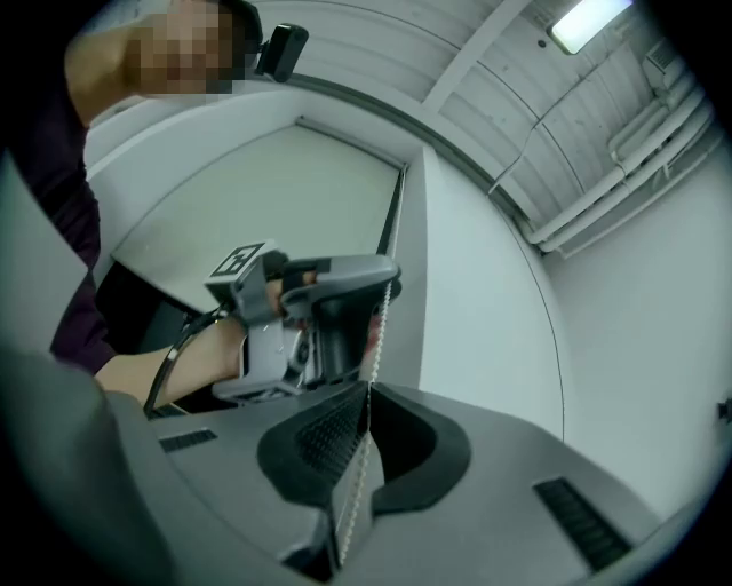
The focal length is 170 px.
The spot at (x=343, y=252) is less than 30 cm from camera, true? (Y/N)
N

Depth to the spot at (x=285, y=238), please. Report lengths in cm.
~44.1 cm

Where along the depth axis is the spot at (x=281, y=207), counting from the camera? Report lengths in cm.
~47.8 cm

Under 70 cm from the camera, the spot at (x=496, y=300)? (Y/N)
Y

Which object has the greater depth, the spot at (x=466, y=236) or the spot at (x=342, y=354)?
the spot at (x=466, y=236)

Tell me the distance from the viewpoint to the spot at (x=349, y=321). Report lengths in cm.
~17.4 cm

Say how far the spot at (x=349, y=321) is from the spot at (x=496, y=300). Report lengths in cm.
~40.1 cm

